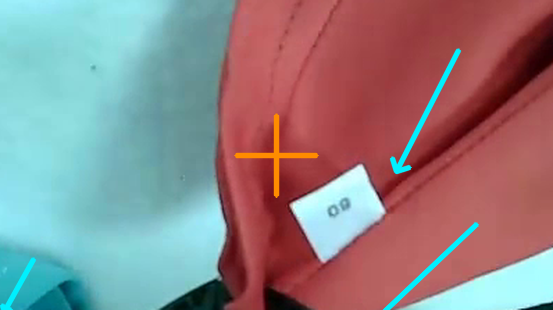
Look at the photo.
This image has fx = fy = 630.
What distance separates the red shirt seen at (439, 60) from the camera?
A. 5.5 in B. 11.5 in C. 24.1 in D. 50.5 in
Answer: A
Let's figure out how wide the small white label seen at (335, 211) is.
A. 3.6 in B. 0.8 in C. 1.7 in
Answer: B
